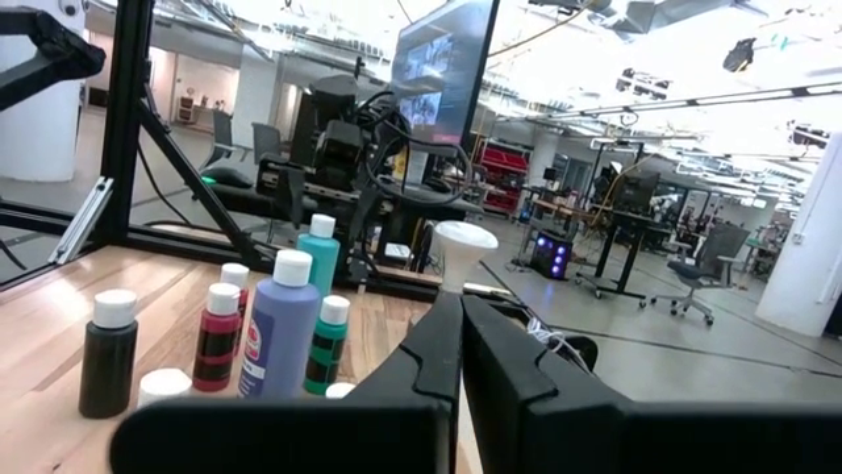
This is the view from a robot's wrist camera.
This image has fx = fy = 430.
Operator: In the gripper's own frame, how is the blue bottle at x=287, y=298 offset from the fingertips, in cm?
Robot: left by 11.2, down by 9.7, forward by 18.9
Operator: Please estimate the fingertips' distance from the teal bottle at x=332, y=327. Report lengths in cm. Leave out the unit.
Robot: 34.1
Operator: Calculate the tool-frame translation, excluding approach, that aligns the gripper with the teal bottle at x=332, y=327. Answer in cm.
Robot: left by 10.2, down by 17.6
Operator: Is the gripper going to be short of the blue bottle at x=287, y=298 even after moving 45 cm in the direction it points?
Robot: No
